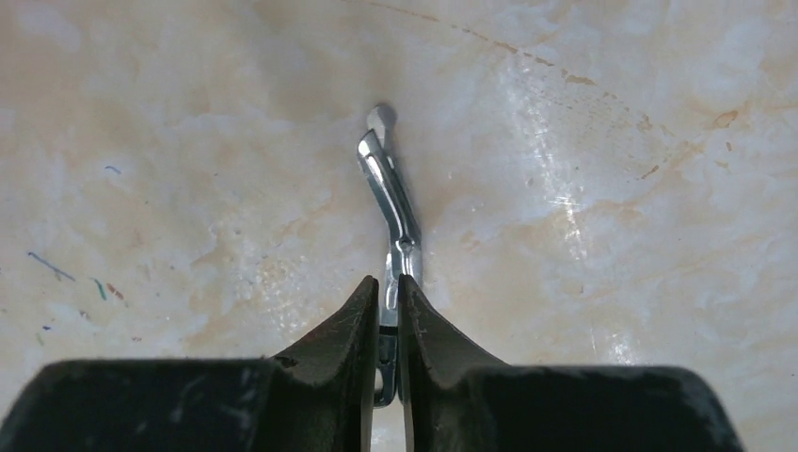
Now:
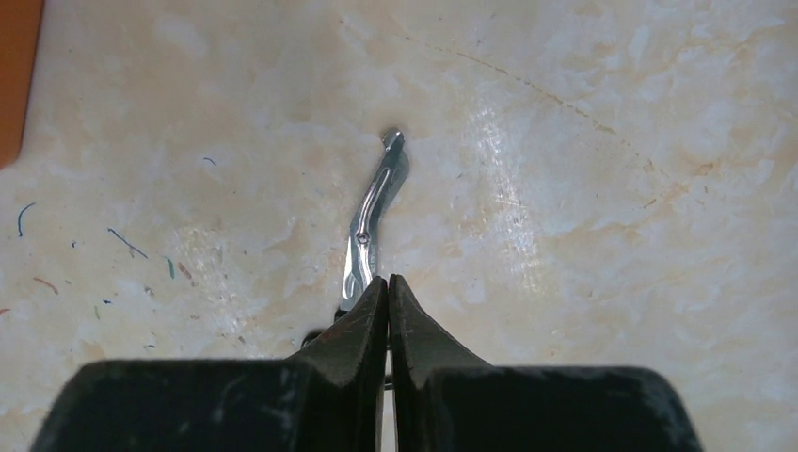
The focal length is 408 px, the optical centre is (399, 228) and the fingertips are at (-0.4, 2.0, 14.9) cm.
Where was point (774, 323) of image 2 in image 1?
out of view
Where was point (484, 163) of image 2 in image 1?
[422, 140]
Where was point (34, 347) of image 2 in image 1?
out of view
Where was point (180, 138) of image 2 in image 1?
[75, 147]
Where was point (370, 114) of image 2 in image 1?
[277, 95]
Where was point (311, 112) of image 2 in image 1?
[209, 101]
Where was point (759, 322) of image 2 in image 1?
out of view
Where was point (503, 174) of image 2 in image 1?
[451, 151]
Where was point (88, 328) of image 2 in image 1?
[35, 354]
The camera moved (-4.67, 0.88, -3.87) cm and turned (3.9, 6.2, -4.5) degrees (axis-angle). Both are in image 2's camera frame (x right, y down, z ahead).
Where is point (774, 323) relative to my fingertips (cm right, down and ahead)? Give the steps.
Match in image 1: out of view, so can't triangulate
Depth ≈ 22.3 cm
Right of the camera ≈ 20.8 cm
Down from the camera ≈ 5.3 cm
Offset = (right, down, depth) - fingertips = (20.8, 5.3, 22.3) - (-0.4, 2.0, 14.9) = (21.2, 3.3, 7.4) cm
Between the fingers? no
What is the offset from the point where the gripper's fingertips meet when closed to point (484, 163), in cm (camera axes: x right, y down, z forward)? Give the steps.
Match in image 1: (422, 140)
Lens distortion: small
With the camera's turn undone = (422, 140) rotated by (-3.9, -6.2, 4.5) degrees = (383, 169)
Disparity in x = 383 - 484 = -101 px
Pixels from centre = 383 - 399 = -16 px
Depth = (focal length × move right - pixels from centre × move ahead) / disparity = (408 × (-4.67) - (-16) × (-3.87)) / (-101) = (-1905.36 - 61.92) / (-101) = -1967.28 / (-101) = 19.5 cm
Right of the camera = (x - centre x) × depth / focal length = (484 - 399) × 19.5 / 408 = 4.1 cm
Down from the camera = (y - centre y) × depth / focal length = (163 - 228) × 19.5 / 408 = -3.1 cm
Offset = (right, down, depth) - fingertips = (4.1, -3.1, 19.5) - (-0.4, 2.0, 14.9) = (4.5, -5.1, 4.6) cm
Between the fingers? no
